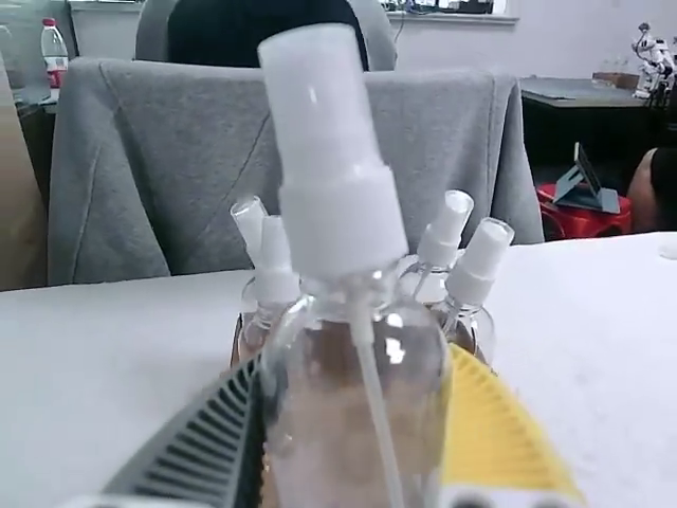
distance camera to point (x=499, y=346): 16 inches
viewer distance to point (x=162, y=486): 4 inches
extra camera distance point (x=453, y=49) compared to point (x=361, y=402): 77 inches
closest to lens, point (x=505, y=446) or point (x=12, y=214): point (x=505, y=446)
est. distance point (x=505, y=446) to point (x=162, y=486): 3 inches
